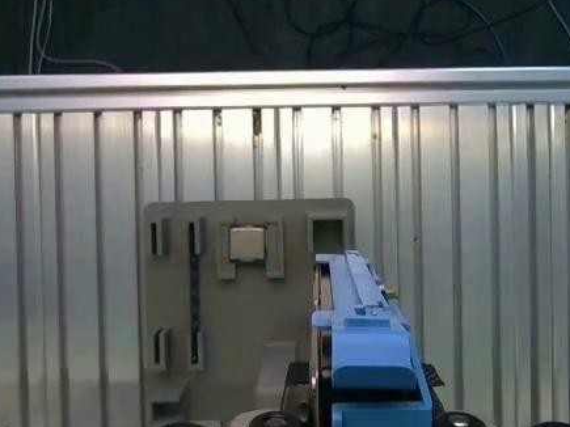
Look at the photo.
Estimate the small silver chip at column 248, row 246's real width, not how big it looks in the image. -> ~33 millimeters
For the log: distance between the slatted table at column 536, row 258 and the small silver chip at column 248, row 246? -> ~293 millimeters
What is the distance between the camera and the disk at column 361, row 375? -> ~113 millimeters
